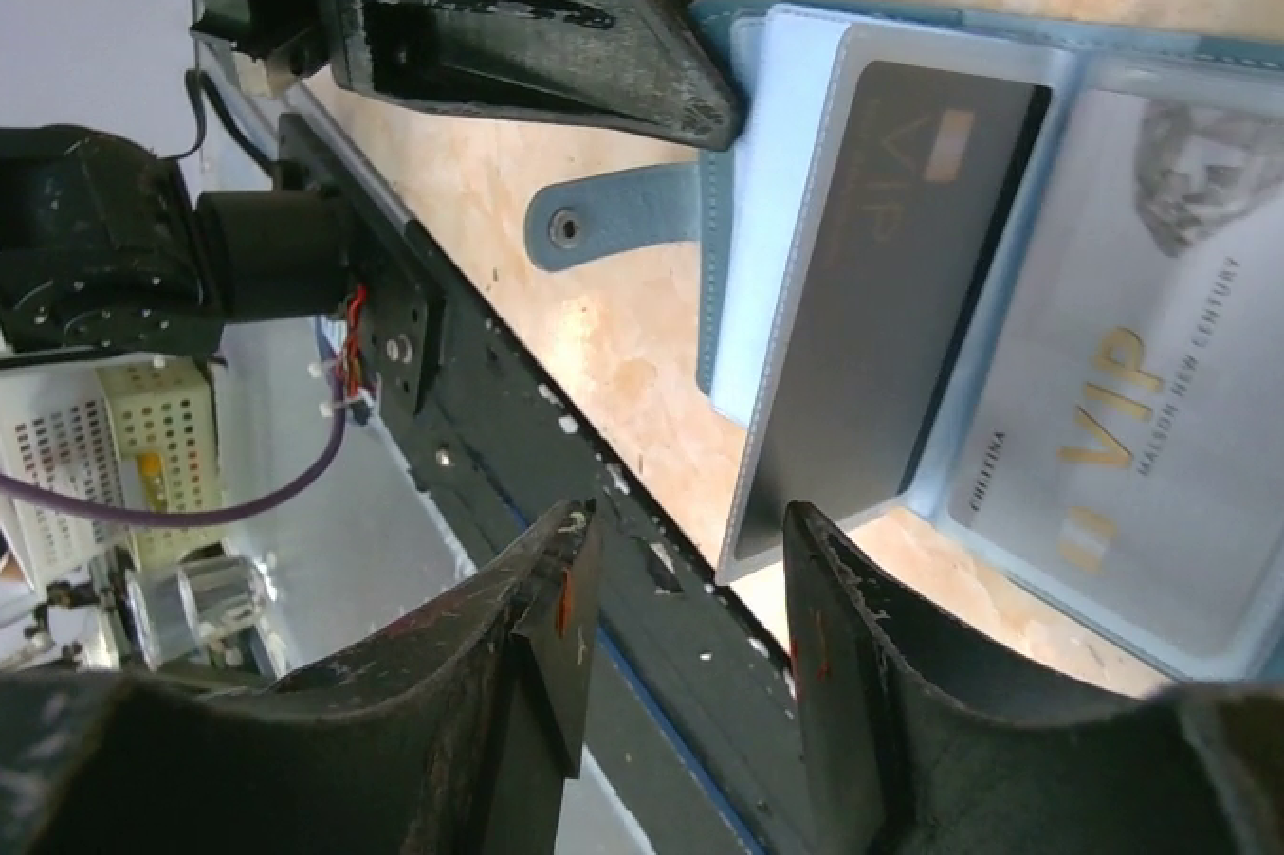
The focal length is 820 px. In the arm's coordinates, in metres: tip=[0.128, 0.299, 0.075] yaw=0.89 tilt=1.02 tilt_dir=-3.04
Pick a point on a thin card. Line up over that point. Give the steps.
Thin card: pixel (1241, 228)
Going straight down, the gripper lands at: (897, 455)
Error right in the picture ≈ 0.064 m
Error up in the picture ≈ 0.053 m
Picture right, in the arm's axes = (cos(yaw), sin(yaw)) = (cos(0.89), sin(0.89)) = (0.629, 0.777)
Picture up, in the arm's axes = (-sin(yaw), cos(yaw)) = (-0.777, 0.629)
Move = error right × picture right + error up × picture up = 0.064 × (0.629, 0.777) + 0.053 × (-0.777, 0.629) = (-0.001, 0.083) m
New position = tip + move = (0.128, 0.299) + (-0.001, 0.083) = (0.127, 0.382) m
Distance to move = √((-0.001)² + 0.083²) = 0.083 m
Lined up before moving (within 0.02 m)? 0.083 ≥ 0.02, so no
